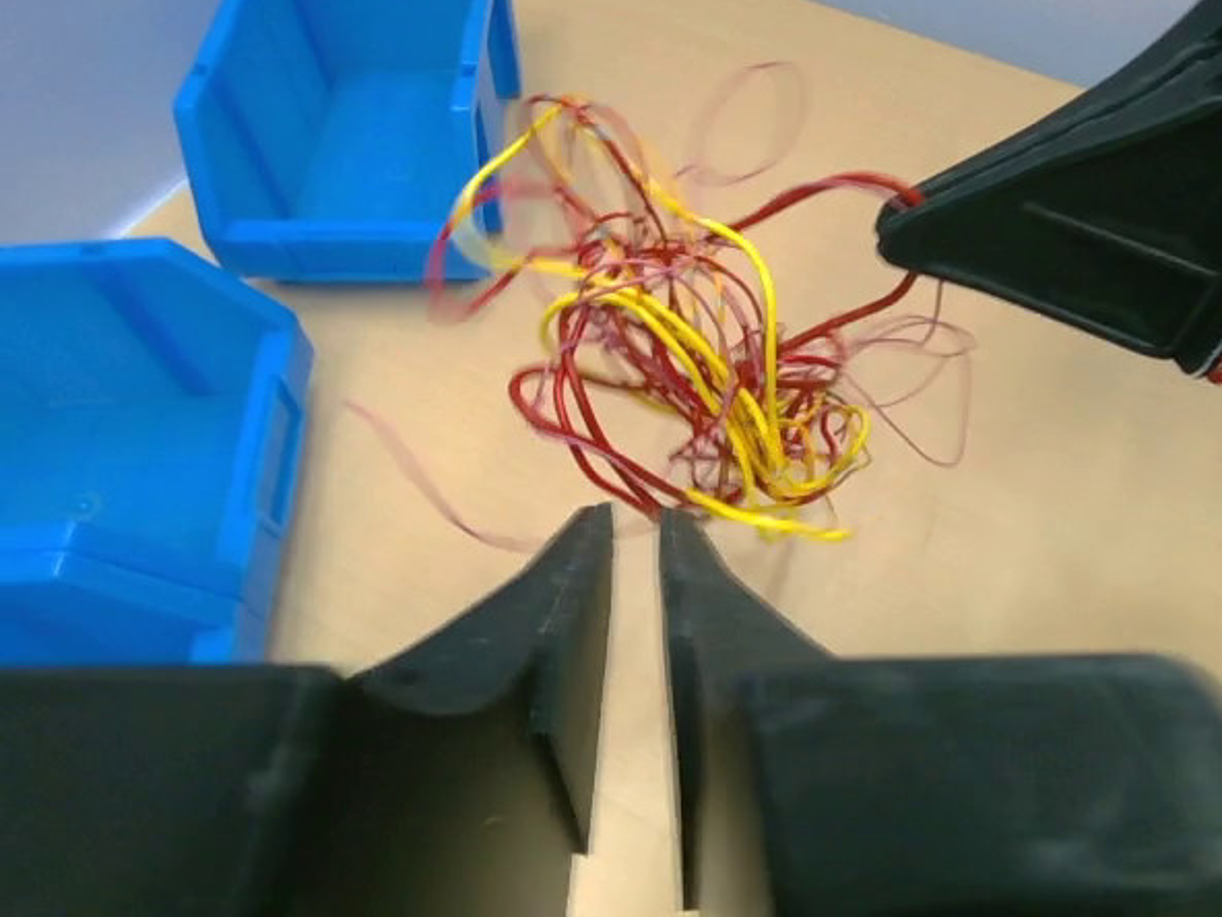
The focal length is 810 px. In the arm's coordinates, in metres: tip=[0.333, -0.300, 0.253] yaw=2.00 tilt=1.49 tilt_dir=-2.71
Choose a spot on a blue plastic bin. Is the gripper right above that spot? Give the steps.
Blue plastic bin: at (153, 378)
Spot straight below the gripper: (655, 784)
Error right in the image ≈ -0.263 m
Error up in the image ≈ 0.190 m
Image right, in the arm's axes = (cos(yaw), sin(yaw)) = (cos(2.00), sin(2.00)) = (-0.416, 0.909)
Image up, in the arm's axes = (-sin(yaw), cos(yaw)) = (-0.909, -0.416)
Move = error right · image right + error up · image up = -0.263 · (-0.416, 0.909) + 0.190 · (-0.909, -0.416) = (-0.063, -0.318) m
Goal = tip + move = (0.333, -0.300) + (-0.063, -0.318) = (0.270, -0.618) m
Distance to move = √((-0.063)² + (-0.318)²) = 0.324 m
Lined up (within 0.02 m)? 0.324 ≥ 0.02, so no
